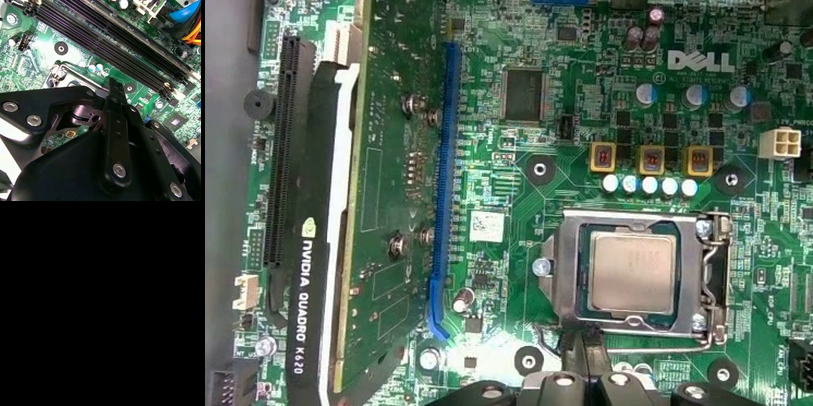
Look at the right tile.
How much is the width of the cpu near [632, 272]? 3.1 cm
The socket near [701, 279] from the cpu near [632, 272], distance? 2.7 cm
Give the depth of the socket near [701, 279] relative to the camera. 16.4 cm
